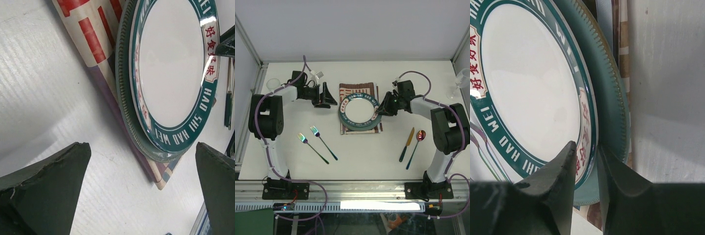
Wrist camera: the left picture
Operator: Tell me the gap between the fingertips and the plates located at (x=172, y=63). Round it. Spell it out.
Robot: Five inches.
